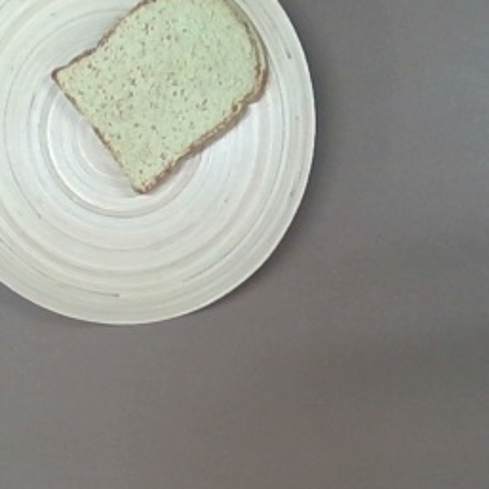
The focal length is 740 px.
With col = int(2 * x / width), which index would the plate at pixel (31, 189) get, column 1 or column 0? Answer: column 0
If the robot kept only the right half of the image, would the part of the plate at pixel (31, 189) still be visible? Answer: no
